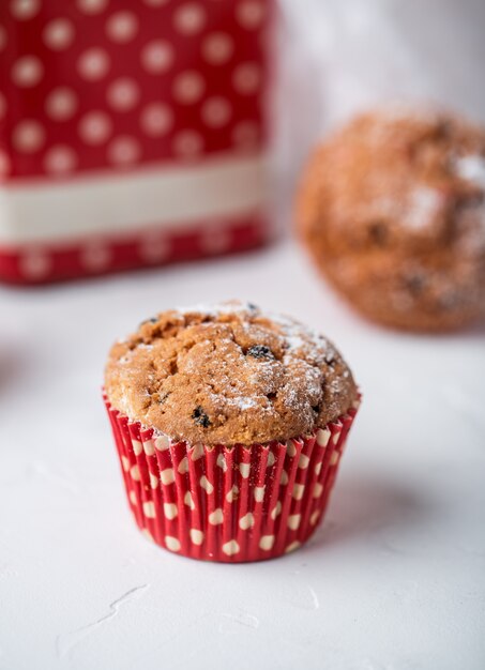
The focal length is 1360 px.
true length of the muffin top located at [227, 377]	7 cm
the muffin located at [227, 428] aperture needed	7 cm
straight-line distance the muffin top located at [227, 377] to the red polka dot cupcake liner located at [229, 490]	3 cm
